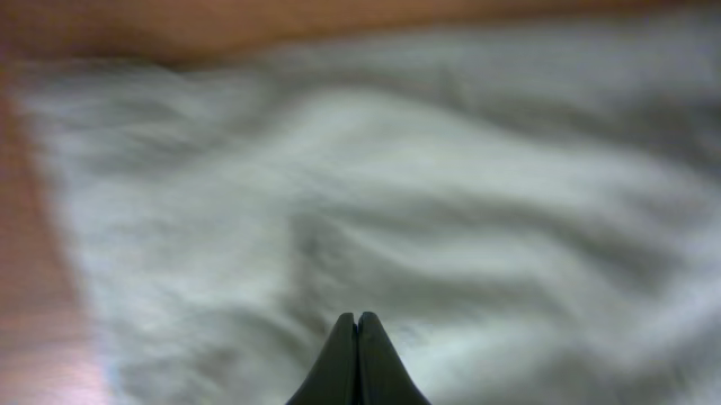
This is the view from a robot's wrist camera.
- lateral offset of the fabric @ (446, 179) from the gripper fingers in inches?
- The side offset from the fingertips to the fabric works out to 1.9 inches right.
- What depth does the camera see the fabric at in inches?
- Relative to the camera, the fabric sits at a depth of 8.4 inches.
